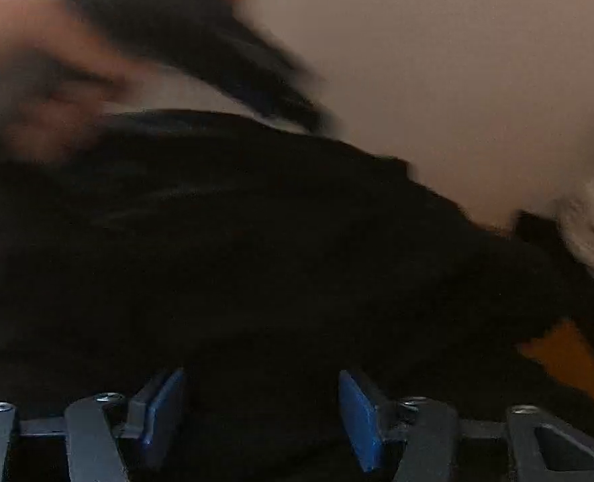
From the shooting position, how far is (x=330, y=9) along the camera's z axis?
39.0 centimetres

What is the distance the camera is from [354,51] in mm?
408

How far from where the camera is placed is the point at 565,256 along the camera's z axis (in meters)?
0.400

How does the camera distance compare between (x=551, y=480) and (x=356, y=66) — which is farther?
(x=356, y=66)

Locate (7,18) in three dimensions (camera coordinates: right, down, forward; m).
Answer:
(-0.127, -0.102, 0.180)

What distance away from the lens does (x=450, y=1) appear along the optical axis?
0.399 m

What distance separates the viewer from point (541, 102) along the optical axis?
434mm

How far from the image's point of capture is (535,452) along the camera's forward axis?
7.1 cm

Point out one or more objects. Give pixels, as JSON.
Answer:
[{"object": "black garment", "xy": [227, 255]}]

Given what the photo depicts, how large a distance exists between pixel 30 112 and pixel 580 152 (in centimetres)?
48.1

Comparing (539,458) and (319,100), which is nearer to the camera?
(539,458)

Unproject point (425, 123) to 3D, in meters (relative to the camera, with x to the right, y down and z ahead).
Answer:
(0.119, -0.108, 0.441)

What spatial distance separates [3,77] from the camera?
0.193m

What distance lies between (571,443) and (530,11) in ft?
1.508

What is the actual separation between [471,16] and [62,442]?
45.7 cm

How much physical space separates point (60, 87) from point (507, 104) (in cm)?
38.9

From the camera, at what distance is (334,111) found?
42.8 cm
